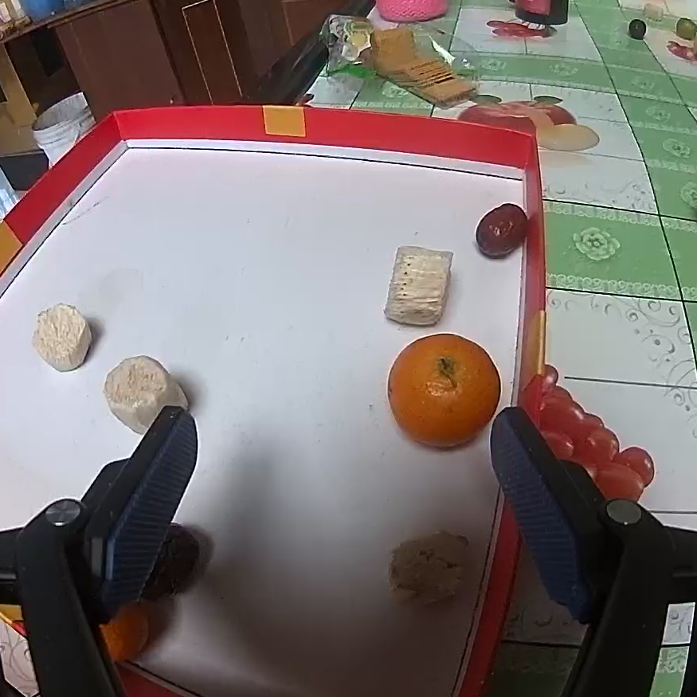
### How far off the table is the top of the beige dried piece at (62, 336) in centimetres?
3.5 centimeters.

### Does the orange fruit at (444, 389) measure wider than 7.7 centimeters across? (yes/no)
No.

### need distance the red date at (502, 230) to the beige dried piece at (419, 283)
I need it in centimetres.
5.3 centimeters.

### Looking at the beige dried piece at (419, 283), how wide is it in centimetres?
2.0 centimeters.

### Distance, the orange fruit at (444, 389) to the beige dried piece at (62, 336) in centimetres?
15.0 centimeters.

